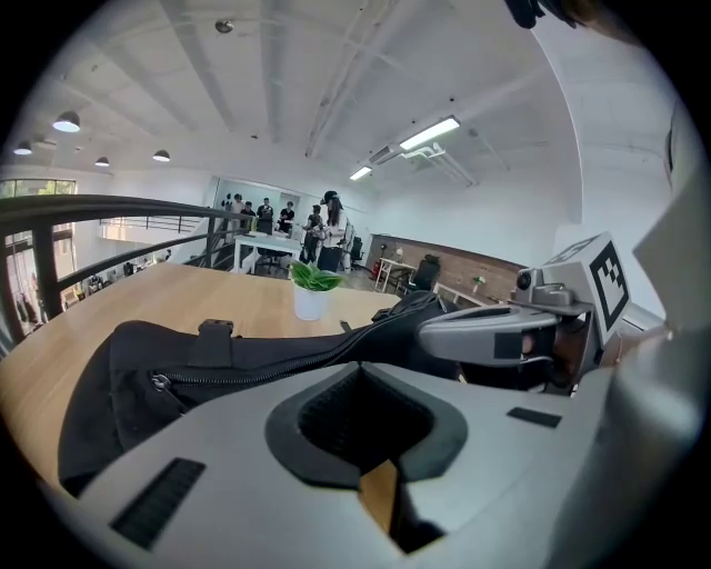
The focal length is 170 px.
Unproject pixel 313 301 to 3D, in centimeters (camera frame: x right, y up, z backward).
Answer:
(-11.0, -4.9, -42.6)

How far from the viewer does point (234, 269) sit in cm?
172.3

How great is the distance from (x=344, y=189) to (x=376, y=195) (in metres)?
1.154

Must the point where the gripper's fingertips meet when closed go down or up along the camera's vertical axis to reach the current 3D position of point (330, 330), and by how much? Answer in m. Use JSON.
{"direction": "down", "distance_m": 0.074}

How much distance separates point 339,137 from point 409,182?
227.3 centimetres

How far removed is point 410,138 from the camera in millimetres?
2110

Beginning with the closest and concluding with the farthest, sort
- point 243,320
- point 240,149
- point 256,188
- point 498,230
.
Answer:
point 243,320 < point 498,230 < point 240,149 < point 256,188

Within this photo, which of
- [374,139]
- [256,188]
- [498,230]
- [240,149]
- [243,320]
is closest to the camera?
[243,320]

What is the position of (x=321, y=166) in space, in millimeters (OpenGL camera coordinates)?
(-1181, 3979, -4984)

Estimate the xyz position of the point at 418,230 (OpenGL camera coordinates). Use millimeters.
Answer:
(1553, 1316, -3976)

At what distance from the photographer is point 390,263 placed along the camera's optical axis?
394.7 cm

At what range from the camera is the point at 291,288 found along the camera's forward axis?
640mm

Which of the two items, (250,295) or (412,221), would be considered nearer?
(250,295)

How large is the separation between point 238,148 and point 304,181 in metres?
2.596

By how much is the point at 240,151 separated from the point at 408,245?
616.2 cm

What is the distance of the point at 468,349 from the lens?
0.100 m

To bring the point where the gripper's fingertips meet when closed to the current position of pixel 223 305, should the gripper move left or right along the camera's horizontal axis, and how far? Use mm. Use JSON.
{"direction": "left", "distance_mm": 370}

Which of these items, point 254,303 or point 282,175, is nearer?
point 254,303

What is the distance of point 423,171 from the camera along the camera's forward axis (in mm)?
3743

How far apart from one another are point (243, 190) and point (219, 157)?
148.4 centimetres

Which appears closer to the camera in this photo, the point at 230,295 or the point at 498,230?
the point at 230,295

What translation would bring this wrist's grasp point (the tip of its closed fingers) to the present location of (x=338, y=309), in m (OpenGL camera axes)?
(-0.071, -0.040, -0.467)

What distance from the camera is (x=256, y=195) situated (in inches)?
206.35

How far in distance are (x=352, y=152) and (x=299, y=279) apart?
519.2 centimetres

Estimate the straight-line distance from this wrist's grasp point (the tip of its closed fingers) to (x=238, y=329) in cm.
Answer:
34.8

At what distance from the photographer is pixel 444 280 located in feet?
10.720

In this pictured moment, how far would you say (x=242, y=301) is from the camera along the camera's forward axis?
438mm
